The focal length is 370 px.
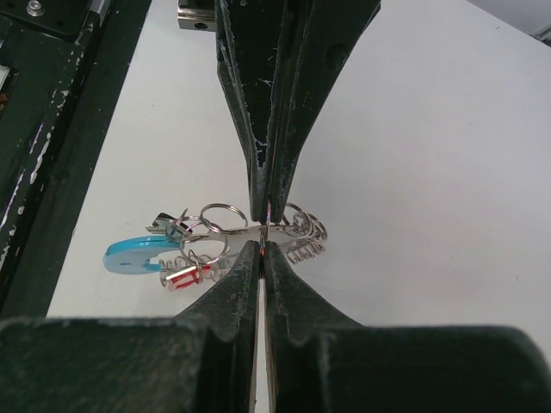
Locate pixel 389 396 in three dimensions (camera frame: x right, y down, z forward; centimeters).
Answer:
(0.9, 1.5, 3.0)

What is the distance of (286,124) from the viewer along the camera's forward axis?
138 millimetres

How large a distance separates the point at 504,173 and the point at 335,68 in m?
0.503

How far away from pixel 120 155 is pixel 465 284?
1.352 feet

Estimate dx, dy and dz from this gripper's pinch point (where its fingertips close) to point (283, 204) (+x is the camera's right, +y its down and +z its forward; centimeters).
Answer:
(0.9, -1.8, 1.5)

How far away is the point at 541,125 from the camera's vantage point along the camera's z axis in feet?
1.940

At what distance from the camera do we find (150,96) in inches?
14.09

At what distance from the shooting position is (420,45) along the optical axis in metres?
0.533

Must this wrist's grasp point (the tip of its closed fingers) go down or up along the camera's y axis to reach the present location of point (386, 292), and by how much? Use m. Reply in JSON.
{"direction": "down", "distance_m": 0.076}

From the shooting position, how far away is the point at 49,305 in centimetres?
28.5

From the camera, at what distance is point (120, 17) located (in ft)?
1.222

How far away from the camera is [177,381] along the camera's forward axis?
0.100 ft

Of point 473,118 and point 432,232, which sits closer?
point 432,232

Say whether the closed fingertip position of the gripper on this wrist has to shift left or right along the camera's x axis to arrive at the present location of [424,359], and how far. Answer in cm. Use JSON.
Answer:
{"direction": "right", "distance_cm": 1.9}

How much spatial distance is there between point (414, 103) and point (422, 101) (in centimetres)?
1.5

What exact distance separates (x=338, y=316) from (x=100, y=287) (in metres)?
0.273

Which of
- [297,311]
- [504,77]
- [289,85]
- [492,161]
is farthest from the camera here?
[504,77]

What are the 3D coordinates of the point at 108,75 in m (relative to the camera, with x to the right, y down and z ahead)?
(-0.163, -0.127, 0.353)

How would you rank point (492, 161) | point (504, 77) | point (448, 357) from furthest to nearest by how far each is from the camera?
point (504, 77)
point (492, 161)
point (448, 357)

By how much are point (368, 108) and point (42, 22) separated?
1.170 ft

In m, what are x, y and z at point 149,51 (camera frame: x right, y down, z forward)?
(-0.128, -0.157, 0.369)

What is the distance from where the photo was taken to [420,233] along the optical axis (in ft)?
1.453

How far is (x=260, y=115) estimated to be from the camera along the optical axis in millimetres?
135

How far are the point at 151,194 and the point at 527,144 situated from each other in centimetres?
54.9

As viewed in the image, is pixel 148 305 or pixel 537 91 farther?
pixel 537 91

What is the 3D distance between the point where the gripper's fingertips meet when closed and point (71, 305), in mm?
218

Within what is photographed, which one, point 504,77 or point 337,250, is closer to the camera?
point 337,250
